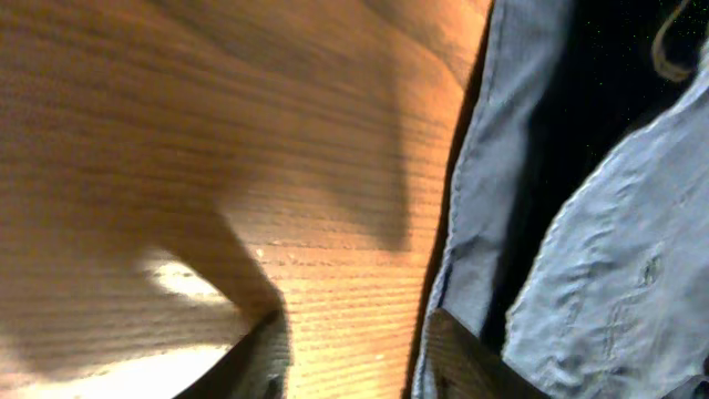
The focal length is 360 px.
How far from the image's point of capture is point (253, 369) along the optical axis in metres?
0.07

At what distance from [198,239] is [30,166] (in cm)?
3.0

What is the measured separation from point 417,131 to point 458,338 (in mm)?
51

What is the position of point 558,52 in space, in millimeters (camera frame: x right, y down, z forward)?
(59, -43, 105)

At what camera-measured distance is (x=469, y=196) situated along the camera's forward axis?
0.11 metres

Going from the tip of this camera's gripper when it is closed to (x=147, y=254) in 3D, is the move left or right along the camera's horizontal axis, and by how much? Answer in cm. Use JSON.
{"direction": "left", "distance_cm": 4.0}

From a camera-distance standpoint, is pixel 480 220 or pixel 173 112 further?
pixel 480 220

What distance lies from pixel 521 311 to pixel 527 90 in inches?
3.47

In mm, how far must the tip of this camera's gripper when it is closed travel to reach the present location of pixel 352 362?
31

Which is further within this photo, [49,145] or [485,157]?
[485,157]

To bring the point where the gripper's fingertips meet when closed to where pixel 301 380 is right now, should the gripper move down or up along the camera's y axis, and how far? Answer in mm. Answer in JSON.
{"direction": "down", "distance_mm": 22}

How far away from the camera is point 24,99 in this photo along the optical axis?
0.173 feet

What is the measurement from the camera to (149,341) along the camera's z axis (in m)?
0.08

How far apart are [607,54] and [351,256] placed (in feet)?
0.34

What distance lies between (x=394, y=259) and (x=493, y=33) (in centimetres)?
6.8

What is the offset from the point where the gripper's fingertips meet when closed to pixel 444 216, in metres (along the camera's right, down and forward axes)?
(0.028, -0.029, 0.018)

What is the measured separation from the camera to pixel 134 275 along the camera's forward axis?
0.07 meters

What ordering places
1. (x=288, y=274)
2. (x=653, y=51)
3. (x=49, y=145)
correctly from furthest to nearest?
(x=653, y=51) → (x=288, y=274) → (x=49, y=145)

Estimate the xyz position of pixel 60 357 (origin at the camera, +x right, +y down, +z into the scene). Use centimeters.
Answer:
(-5.8, 3.1, 7.0)

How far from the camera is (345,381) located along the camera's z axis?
12.1cm

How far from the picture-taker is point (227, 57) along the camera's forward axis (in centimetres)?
6.4

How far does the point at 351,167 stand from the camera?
3.44 inches

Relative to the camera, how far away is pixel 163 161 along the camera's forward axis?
0.215ft

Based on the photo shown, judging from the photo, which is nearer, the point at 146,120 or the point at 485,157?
the point at 146,120

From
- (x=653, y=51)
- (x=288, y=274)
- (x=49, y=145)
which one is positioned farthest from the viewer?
(x=653, y=51)

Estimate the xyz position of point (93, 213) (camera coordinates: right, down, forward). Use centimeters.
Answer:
(-4.7, 0.2, 6.3)
